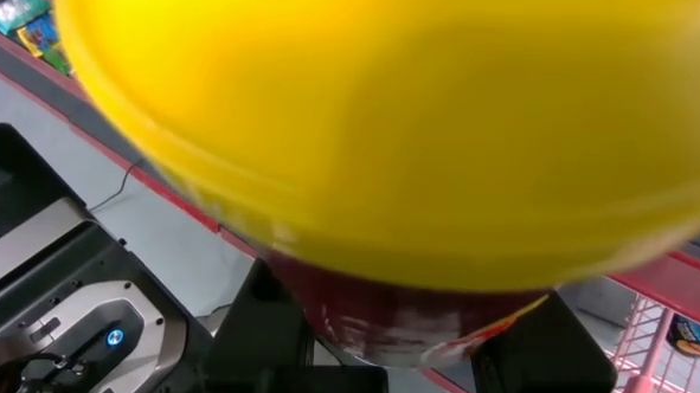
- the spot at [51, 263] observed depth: 16.5 inches
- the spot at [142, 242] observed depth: 52.5 inches
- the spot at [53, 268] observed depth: 16.5 inches
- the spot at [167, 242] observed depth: 51.9 inches
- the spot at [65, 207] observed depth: 17.5 inches
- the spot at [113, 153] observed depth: 54.2 inches
